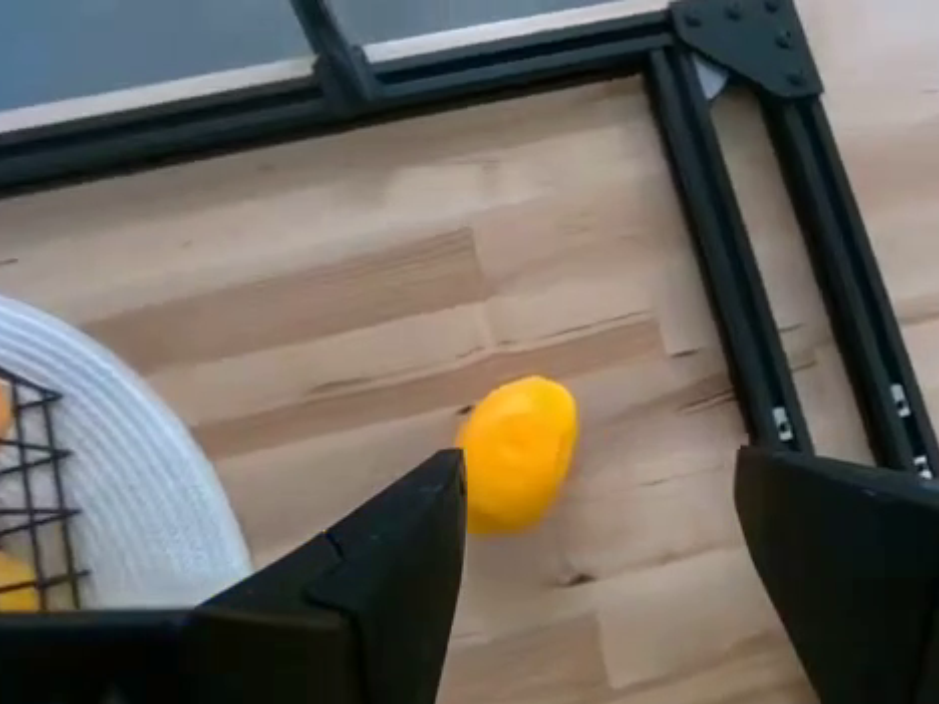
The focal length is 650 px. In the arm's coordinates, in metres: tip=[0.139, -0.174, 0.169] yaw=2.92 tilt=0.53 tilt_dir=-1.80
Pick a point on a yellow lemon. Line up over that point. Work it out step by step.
Yellow lemon: pixel (516, 440)
Where the gripper would land: (569, 474)
Error right in the picture ≈ -0.021 m
Error up in the picture ≈ 0.013 m
Picture right, in the arm's axes = (cos(yaw), sin(yaw)) = (cos(2.92), sin(2.92)) = (-0.976, 0.220)
Picture up, in the arm's axes = (-sin(yaw), cos(yaw)) = (-0.220, -0.976)
Move = error right × picture right + error up × picture up = -0.021 × (-0.976, 0.220) + 0.013 × (-0.220, -0.976) = (0.018, -0.017) m
New position = tip + move = (0.139, -0.174) + (0.018, -0.017) = (0.157, -0.191) m
Length of the move = √(0.018² + (-0.017)²) = 0.025 m
Lined up already (within 0.02 m)? 0.025 ≥ 0.02, so no
